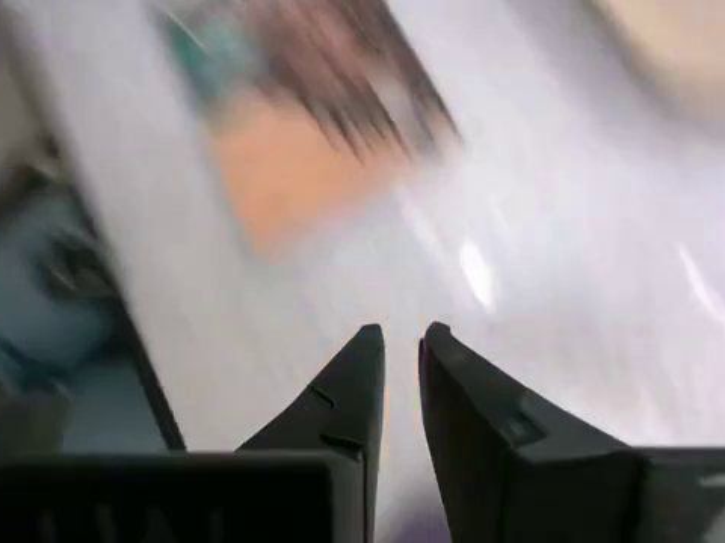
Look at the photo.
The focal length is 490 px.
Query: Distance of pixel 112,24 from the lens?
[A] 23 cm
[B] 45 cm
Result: B
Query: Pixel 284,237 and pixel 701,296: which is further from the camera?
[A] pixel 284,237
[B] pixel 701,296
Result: A
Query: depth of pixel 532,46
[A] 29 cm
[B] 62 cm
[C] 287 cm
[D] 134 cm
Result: A
